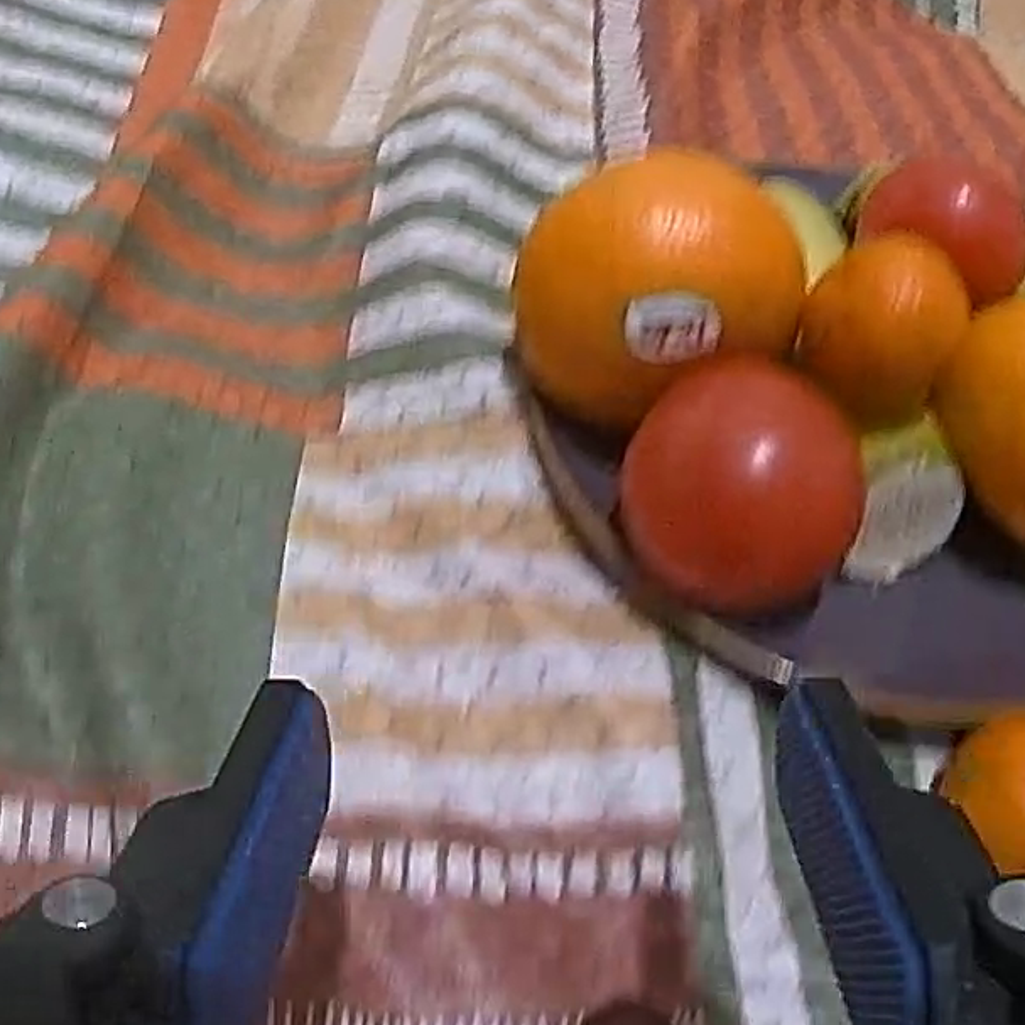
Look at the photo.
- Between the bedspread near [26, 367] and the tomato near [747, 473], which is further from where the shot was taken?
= bedspread
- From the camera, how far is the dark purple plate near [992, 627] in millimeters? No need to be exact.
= 227
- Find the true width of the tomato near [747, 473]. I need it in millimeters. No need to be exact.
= 47
